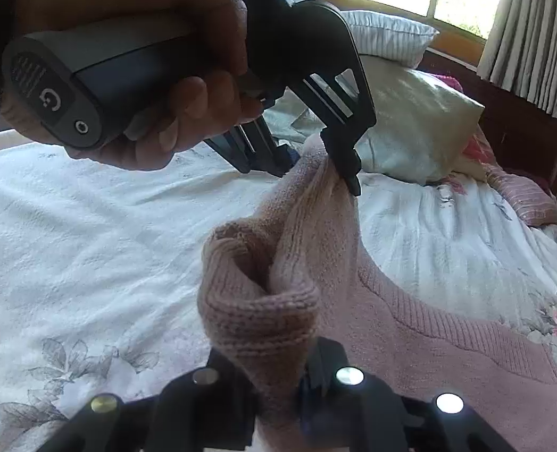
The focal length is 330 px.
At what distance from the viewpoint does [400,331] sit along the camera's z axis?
302 millimetres

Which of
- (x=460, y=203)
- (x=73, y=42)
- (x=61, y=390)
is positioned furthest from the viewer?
(x=460, y=203)

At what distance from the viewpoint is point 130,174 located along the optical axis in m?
0.462

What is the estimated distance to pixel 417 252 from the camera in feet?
1.527

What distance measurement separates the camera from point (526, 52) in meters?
1.153

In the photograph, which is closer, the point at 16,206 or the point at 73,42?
the point at 73,42

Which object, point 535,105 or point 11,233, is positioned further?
point 535,105

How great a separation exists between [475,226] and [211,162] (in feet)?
1.974

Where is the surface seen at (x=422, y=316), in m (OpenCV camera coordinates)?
(0.157, 0.098, 0.324)

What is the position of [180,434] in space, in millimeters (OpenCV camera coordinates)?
(-21, 44, 56)

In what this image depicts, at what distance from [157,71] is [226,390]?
9.3cm

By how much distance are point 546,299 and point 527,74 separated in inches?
57.64

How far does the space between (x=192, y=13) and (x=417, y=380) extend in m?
0.318

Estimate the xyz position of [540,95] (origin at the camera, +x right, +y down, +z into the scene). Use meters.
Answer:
(1.387, -0.706, 1.214)

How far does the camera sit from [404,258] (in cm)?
44.8

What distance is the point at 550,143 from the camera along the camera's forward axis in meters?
1.276

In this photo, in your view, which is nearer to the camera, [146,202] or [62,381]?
[62,381]

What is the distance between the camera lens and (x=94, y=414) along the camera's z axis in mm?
59

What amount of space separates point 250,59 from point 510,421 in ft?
1.247

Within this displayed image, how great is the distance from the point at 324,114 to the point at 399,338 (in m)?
0.225

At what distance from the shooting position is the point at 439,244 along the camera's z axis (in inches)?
19.33

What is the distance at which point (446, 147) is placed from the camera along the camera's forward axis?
80.0 cm

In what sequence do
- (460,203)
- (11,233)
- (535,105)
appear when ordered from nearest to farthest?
1. (11,233)
2. (460,203)
3. (535,105)
